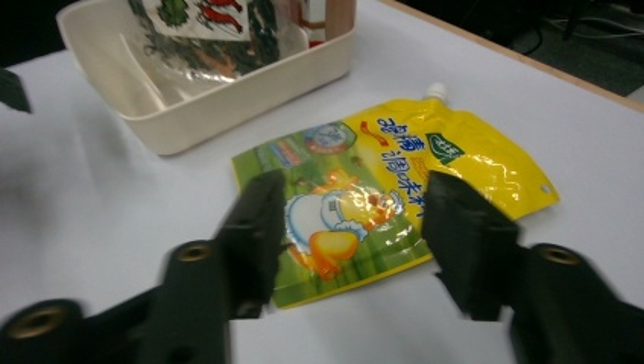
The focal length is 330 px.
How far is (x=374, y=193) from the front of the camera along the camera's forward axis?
0.221m

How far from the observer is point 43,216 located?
260 mm

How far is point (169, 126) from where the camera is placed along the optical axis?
261mm

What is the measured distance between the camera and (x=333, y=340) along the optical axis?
0.606 feet

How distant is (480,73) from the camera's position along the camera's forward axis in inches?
13.16

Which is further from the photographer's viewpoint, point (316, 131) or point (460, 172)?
point (316, 131)

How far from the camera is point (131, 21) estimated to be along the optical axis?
31.6cm

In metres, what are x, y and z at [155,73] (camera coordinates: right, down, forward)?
(-0.169, -0.110, 0.335)

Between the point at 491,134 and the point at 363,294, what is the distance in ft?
0.528

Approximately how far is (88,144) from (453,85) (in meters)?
0.356

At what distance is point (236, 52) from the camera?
29.1 cm

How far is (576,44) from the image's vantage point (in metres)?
1.457

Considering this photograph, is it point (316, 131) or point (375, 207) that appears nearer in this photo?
point (375, 207)

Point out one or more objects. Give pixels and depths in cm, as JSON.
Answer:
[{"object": "pouch", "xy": [380, 199], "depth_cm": 21.8}]

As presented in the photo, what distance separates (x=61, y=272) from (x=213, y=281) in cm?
23.4

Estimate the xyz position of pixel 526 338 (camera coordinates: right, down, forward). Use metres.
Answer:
(0.039, 0.030, 0.063)

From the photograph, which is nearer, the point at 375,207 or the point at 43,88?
the point at 375,207

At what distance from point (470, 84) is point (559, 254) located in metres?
0.295
